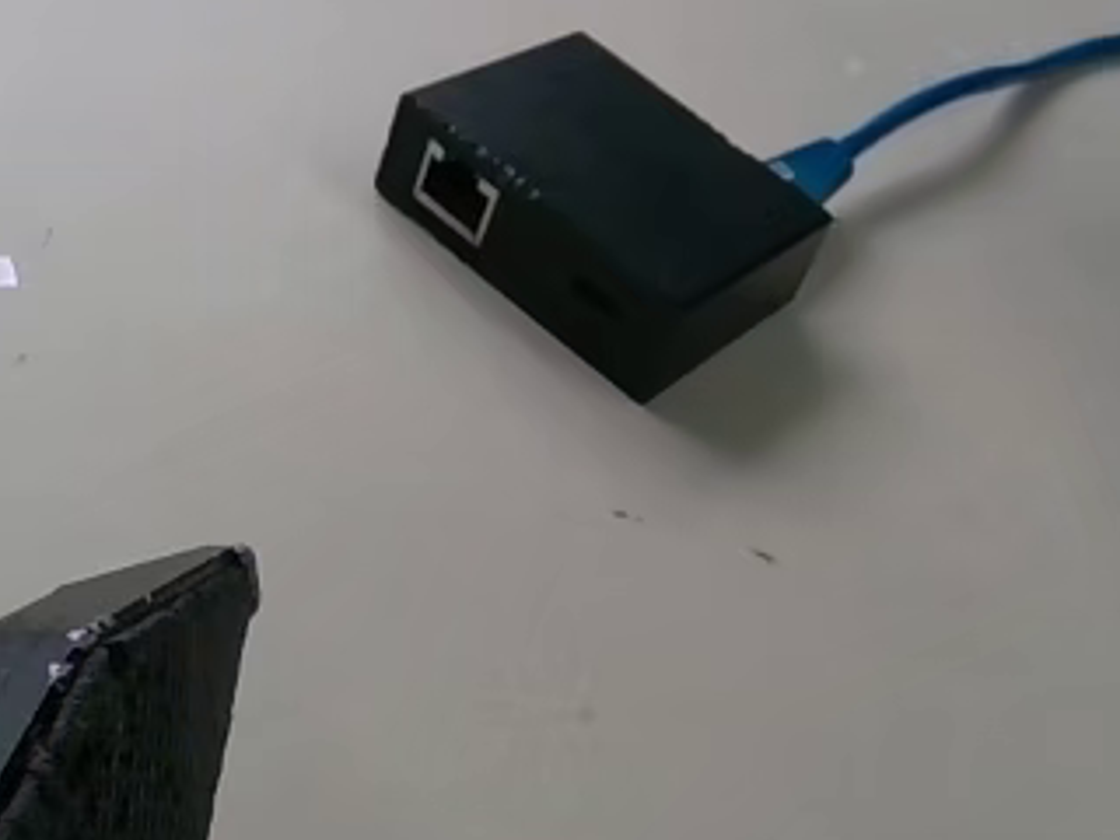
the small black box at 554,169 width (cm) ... 6.1
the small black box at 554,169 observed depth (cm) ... 21.0
